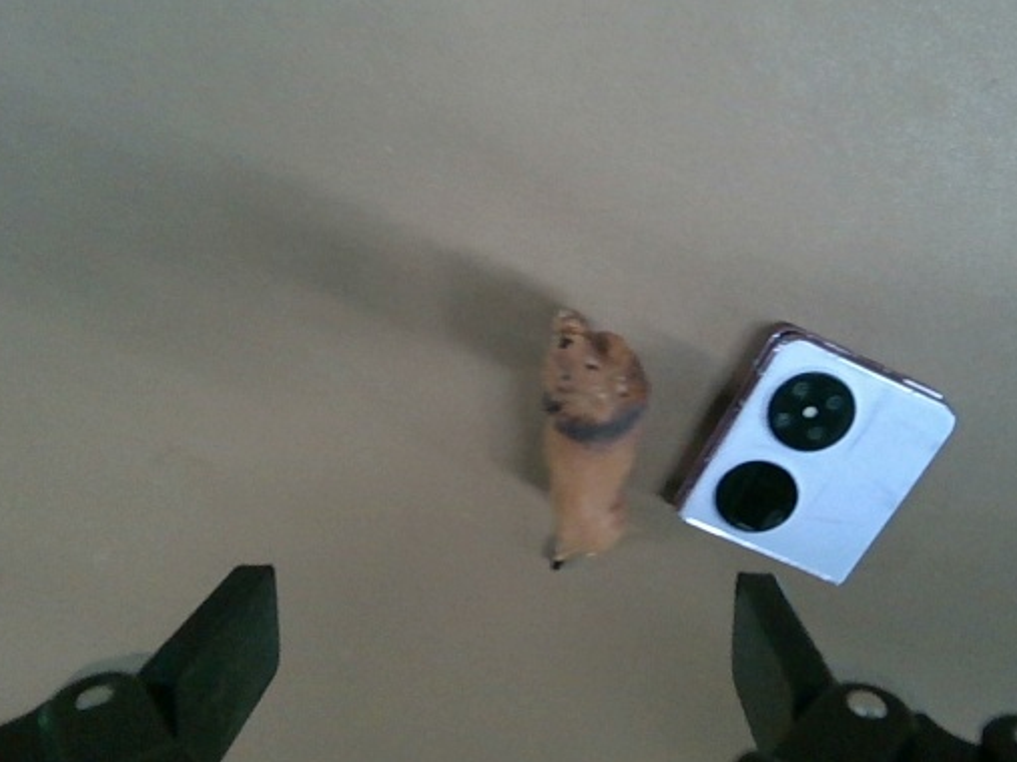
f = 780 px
Would the phone sit on the left once the photo is rotated through 180 degrees?
yes

With the camera turned upside down around its lens axis, which side of the lion statue would the phone be on, right or left?
left

